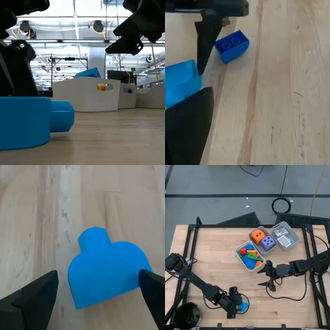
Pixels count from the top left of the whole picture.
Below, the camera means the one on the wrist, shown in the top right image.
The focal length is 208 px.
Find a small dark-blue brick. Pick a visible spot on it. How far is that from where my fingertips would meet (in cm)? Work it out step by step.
Where the fingertips would meet: at (282, 96), depth: about 10.9 cm
Small dark-blue brick: at (230, 46), depth: about 30.7 cm
Ahead = object depth - fingertip depth = 30.7 - 10.9 = 19.8 cm
Right of the fingertips: about -5.7 cm
Down from the fingertips: about -4.1 cm
Straight-line distance = sqrt(ahead^2 + right^2 + down^2) = sqrt(19.8^2 + (-5.7)^2 + (-4.1)^2) = 21.0 cm
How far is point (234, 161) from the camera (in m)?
0.221
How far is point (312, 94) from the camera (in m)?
0.262
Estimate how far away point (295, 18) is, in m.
0.365
